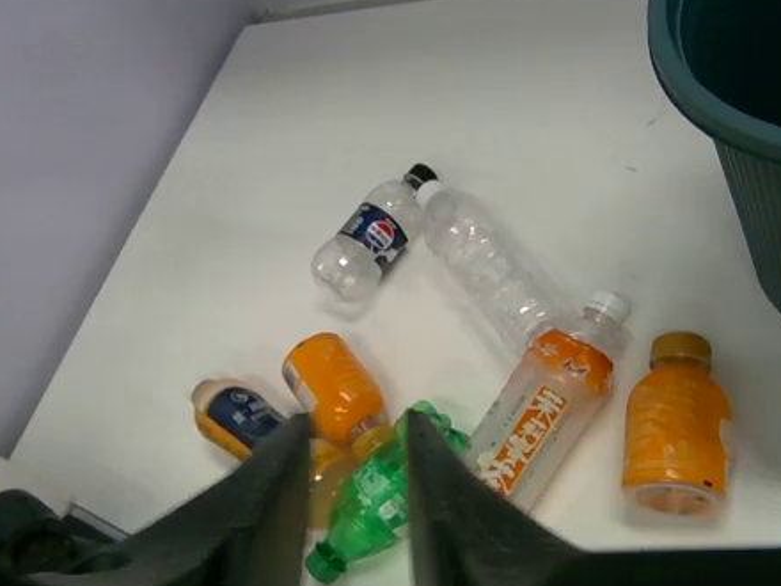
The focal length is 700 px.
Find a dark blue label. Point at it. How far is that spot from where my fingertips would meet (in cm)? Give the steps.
Where the fingertips would meet: pixel (358, 424), depth ≈ 14.9 cm
Dark blue label: pixel (373, 229), depth ≈ 64.4 cm
Forward = object depth - fingertip depth = 64.4 - 14.9 = 49.5 cm
Right of the fingertips ≈ -0.4 cm
Down from the fingertips ≈ -11.4 cm
Distance = √(forward² + right² + down²) = √(49.5² + (-0.4)² + (-11.4)²) = 50.8 cm
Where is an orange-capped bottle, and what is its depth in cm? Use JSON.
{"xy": [677, 448], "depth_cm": 42.6}
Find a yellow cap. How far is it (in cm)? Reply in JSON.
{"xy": [677, 345], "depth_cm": 47.5}
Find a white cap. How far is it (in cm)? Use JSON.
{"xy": [606, 302], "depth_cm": 50.9}
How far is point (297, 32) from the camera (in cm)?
94.8
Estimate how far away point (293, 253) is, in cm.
76.1
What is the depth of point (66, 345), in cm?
91.2
